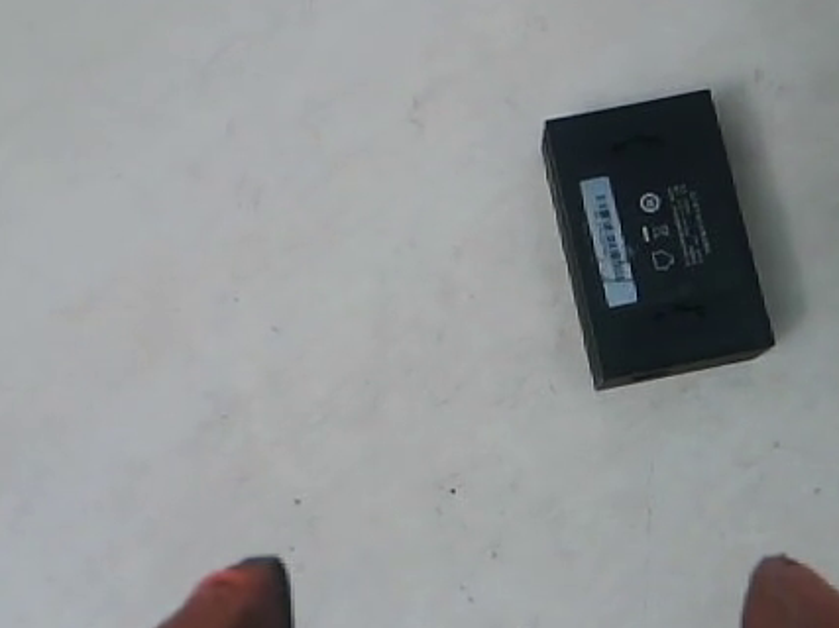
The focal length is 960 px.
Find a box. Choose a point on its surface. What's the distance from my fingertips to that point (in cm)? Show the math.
Where the fingertips would meet: pixel (526, 625), depth ~ 12.0 cm
Box: pixel (657, 236), depth ~ 28.9 cm
Forward = object depth - fingertip depth = 28.9 - 12.0 = 16.9 cm
Right of the fingertips ~ 4.1 cm
Down from the fingertips ~ -7.1 cm
Straight-line distance = sqrt(forward**2 + right**2 + down**2) = sqrt(16.9**2 + 4.1**2 + (-7.1)**2) = 18.8 cm
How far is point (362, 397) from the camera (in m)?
0.302
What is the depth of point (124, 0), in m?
0.324
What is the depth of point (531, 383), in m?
0.303
